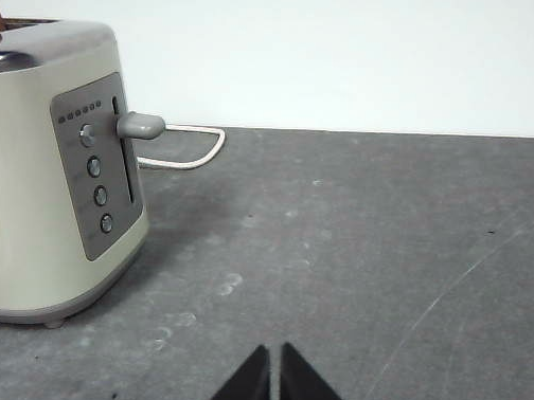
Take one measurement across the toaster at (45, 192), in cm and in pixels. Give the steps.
Actual size ≈ 19.8 cm
Opposite edges: (45, 20), (45, 323)
Size in the image = 323 - 20 = 303 px
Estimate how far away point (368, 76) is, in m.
0.66
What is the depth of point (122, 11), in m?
0.68
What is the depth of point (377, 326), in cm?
32.9
